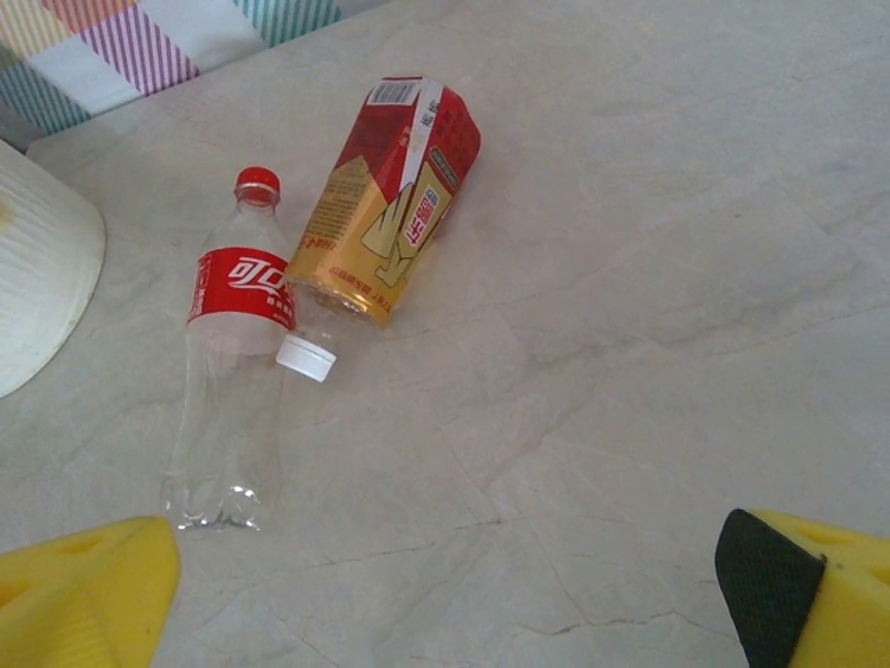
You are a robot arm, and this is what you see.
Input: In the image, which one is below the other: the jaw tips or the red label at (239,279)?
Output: The jaw tips appear below the red label at (239,279) in the image.
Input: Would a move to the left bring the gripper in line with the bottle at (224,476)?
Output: Yes.
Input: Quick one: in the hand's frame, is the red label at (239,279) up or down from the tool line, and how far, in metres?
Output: The gripper should go 0.041 m down.
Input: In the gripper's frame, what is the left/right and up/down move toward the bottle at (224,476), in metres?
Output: It's 0.116 m left and 0.122 m down.
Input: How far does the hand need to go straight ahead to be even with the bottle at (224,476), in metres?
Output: Roughly 0.158 m ahead of the tips.
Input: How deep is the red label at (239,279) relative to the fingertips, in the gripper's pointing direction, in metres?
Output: Roughly 0.238 m ahead of the tips.
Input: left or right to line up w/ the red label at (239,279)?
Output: I'd say left.
